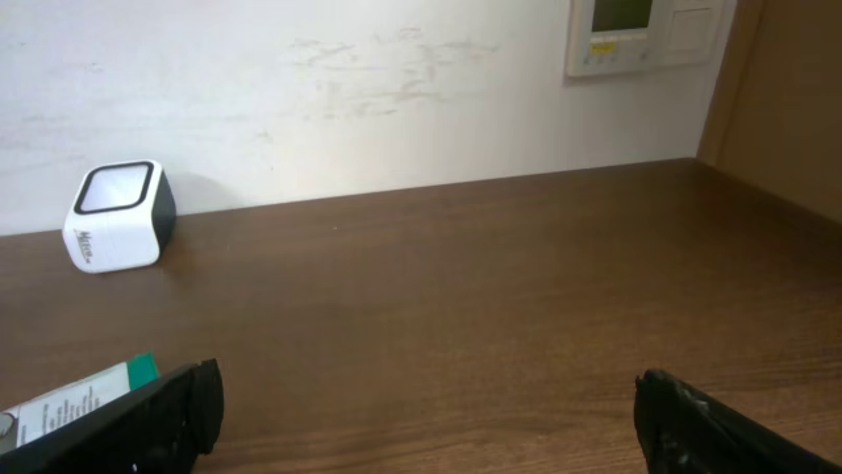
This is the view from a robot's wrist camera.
### What's the left/right, up/down, in/out move that gets the jaws onto the pale green packet?
A) right 25.7cm, then up 15.8cm, then forward 13.3cm B) left 25.7cm, then up 15.8cm, then forward 13.3cm C) left 25.7cm, then down 15.8cm, then forward 13.3cm D) right 25.7cm, then down 15.8cm, then forward 13.3cm
C

